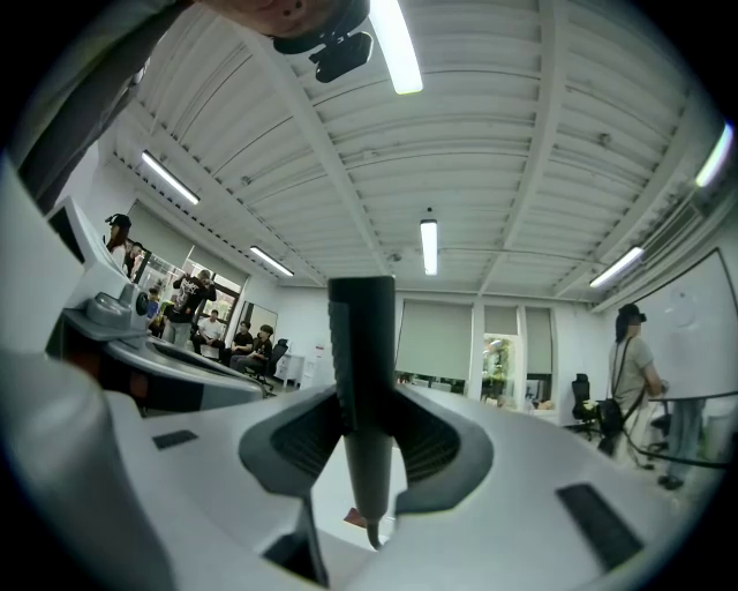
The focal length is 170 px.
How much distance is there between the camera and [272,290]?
4.99 metres

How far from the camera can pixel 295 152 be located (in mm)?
1464

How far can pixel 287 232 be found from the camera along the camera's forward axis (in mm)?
2888

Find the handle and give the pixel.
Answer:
(360, 382)

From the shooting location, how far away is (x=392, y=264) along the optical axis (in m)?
3.33

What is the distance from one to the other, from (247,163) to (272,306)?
4.17 m

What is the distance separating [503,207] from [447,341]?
8.673ft

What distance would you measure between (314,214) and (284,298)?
3.60m

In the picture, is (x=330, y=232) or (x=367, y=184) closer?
(x=367, y=184)

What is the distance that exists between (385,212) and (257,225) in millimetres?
2324

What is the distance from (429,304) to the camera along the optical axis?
3.80 metres

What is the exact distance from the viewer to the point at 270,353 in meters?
3.04

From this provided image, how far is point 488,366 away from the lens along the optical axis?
2.92m

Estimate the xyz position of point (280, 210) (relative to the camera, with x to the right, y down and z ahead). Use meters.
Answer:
(-1.383, -1.357, 2.359)

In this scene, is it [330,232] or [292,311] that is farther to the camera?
[292,311]

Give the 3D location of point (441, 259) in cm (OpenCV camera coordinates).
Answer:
(120.7, -67.6, 283.3)

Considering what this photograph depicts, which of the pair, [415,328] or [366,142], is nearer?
[366,142]

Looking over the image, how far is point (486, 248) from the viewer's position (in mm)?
2142
